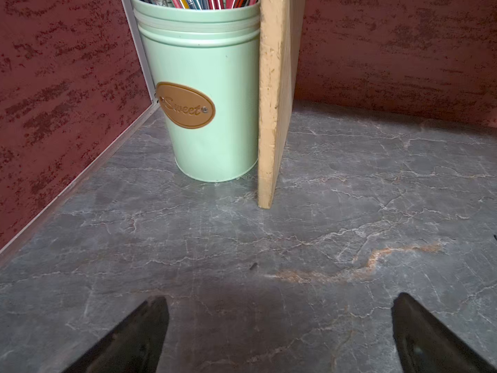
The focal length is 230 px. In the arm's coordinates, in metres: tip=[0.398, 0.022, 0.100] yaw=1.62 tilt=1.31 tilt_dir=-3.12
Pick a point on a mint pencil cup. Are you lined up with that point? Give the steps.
Mint pencil cup: pixel (201, 45)
Where the gripper would land if lowered straight down: (268, 362)
Offset right in the picture ≈ -0.062 m
Offset up in the picture ≈ 0.152 m
Picture right, in the arm's axes = (cos(yaw), sin(yaw)) = (cos(1.62), sin(1.62)) = (-0.049, 0.999)
Picture up, in the arm's axes = (-sin(yaw), cos(yaw)) = (-0.999, -0.049)
Move = offset right × picture right + offset up × picture up = -0.062 × (-0.049, 0.999) + 0.152 × (-0.999, -0.049) = (-0.149, -0.069) m
Goal = tip + move = (0.398, 0.022) + (-0.149, -0.069) = (0.249, -0.047) m
Distance to move = √((-0.149)² + (-0.069)²) = 0.164 m
Lined up (within 0.02 m)? 0.164 ≥ 0.02, so no
